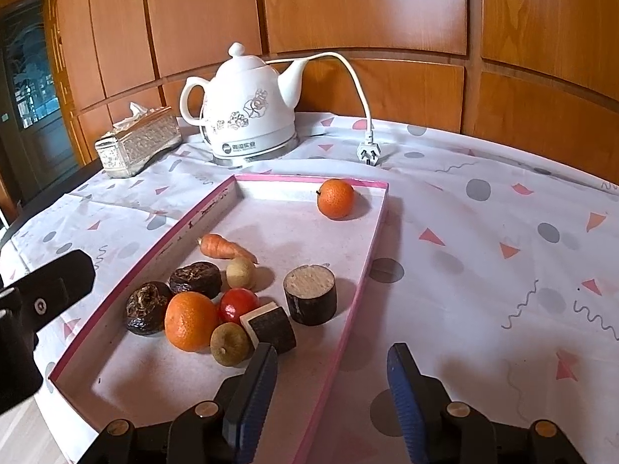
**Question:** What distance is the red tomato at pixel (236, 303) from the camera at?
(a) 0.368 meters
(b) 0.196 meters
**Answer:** b

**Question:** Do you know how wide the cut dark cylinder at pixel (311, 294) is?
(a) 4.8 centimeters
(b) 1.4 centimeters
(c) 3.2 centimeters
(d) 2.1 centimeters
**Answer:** c

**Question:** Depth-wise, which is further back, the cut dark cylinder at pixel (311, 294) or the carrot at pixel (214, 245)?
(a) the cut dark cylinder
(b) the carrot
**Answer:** b

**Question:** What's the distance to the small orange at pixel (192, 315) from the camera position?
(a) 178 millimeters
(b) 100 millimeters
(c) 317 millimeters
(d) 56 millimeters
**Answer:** a

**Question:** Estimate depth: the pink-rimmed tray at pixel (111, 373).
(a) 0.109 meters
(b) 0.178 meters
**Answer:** b

